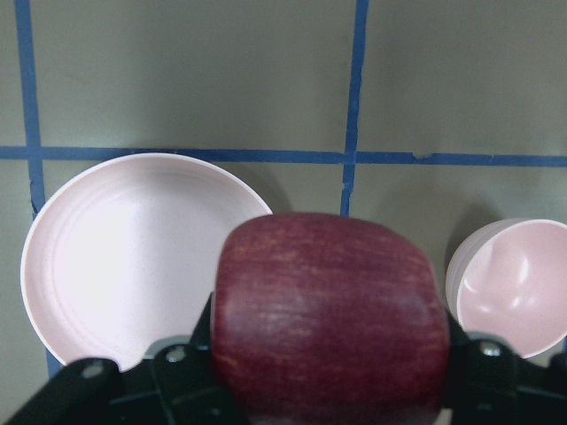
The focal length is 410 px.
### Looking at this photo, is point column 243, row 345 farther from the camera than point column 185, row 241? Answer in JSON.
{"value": false}

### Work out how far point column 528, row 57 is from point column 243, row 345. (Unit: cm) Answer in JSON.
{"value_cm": 35.8}

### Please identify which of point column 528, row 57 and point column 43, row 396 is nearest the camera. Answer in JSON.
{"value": "point column 43, row 396"}

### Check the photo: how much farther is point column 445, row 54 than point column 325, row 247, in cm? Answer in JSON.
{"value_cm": 21.7}

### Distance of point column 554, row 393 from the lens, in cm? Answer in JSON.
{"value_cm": 9.8}

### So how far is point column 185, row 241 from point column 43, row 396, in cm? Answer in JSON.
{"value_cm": 24.4}

